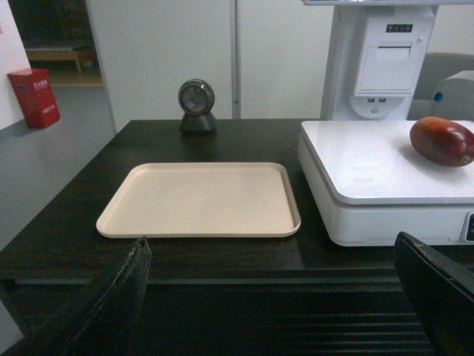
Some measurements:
Query: The mango: nearer than 0.85 m to the end effector's fingertips? Write 1 for yes and 0 for no.
Result: 1
